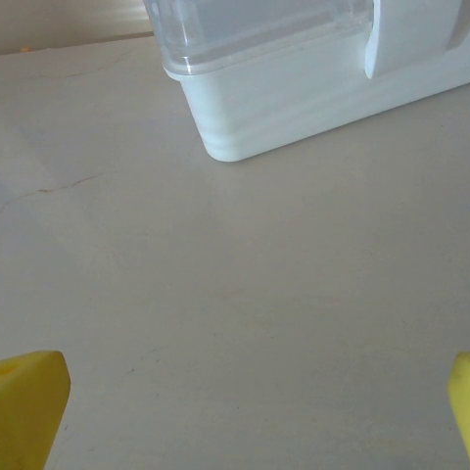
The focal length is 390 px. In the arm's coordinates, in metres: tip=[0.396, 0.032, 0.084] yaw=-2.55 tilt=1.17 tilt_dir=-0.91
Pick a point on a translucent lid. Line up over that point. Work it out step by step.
Translucent lid: pixel (203, 34)
Where the gripper would land: (286, 436)
Error right in the image: about -0.025 m
Error up in the image: about 0.162 m
Image right, in the arm's axes = (cos(yaw), sin(yaw)) = (cos(-2.55), sin(-2.55)) = (-0.830, -0.558)
Image up, in the arm's axes = (-sin(yaw), cos(yaw)) = (0.558, -0.830)
Move = error right * image right + error up * image up = -0.025 * (-0.830, -0.558) + 0.162 * (0.558, -0.830) = (0.111, -0.121) m
Target = tip + move = (0.396, 0.032) + (0.111, -0.121) = (0.507, -0.089) m
Distance to move = sqrt(0.111^2 + (-0.121)^2) = 0.164 m
Already lined up (within 0.02 m)? 0.164 >= 0.02, so no
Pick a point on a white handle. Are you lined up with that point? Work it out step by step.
White handle: pixel (412, 31)
Where the gripper would land: (286, 436)
Error right in the image: about 0.083 m
Error up in the image: about 0.181 m
Image right, in the arm's axes = (cos(yaw), sin(yaw)) = (cos(-2.55), sin(-2.55)) = (-0.830, -0.558)
Image up, in the arm's axes = (-sin(yaw), cos(yaw)) = (0.558, -0.830)
Move = error right * image right + error up * image up = 0.083 * (-0.830, -0.558) + 0.181 * (0.558, -0.830) = (0.032, -0.197) m
Target = tip + move = (0.396, 0.032) + (0.032, -0.197) = (0.428, -0.165) m
Distance to move = sqrt(0.032^2 + (-0.197)^2) = 0.200 m
Lined up (within 0.02 m)? 0.200 >= 0.02, so no
